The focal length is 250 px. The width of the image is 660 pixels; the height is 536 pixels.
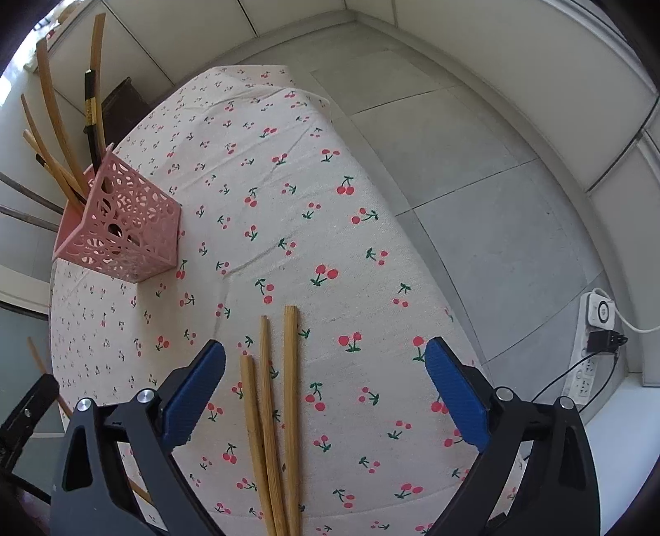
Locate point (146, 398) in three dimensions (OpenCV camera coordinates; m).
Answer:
(-0.060, 0.042, 0.061)

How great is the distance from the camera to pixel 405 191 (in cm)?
44.2

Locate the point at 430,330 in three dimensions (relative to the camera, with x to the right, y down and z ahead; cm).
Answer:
(6.0, 3.3, 13.5)

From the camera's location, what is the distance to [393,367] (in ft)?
0.44

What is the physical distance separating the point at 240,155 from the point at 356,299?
0.553 feet

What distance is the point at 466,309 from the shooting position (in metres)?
0.37

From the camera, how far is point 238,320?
0.17m

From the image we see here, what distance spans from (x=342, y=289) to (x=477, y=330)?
321mm

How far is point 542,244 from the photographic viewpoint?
350 mm

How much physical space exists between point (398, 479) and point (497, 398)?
4.03 inches

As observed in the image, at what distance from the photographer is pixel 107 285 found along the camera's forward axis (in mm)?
222

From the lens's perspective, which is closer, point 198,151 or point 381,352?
point 381,352

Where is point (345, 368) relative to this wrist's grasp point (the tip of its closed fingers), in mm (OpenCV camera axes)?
(10, 20, 13)

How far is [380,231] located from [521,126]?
0.56 m

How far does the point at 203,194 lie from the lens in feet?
0.68

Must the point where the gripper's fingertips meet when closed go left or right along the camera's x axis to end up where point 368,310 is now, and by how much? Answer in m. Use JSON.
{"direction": "right", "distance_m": 0.024}

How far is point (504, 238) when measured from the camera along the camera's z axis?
0.37m

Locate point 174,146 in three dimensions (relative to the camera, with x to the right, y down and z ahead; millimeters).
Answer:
(-180, -150, 236)

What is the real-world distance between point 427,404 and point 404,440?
0.086 ft

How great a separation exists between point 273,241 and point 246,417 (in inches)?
4.88

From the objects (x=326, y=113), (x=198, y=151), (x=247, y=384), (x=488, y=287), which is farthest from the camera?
(x=488, y=287)

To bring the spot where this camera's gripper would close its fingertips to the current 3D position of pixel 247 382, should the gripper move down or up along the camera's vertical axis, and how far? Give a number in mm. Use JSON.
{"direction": "down", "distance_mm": 36}

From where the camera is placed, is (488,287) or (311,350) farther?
(488,287)

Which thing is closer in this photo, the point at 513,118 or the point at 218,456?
the point at 218,456

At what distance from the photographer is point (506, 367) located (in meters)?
0.32

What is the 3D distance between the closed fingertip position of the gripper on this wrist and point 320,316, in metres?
0.03

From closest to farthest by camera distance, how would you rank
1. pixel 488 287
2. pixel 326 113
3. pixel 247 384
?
1. pixel 247 384
2. pixel 326 113
3. pixel 488 287
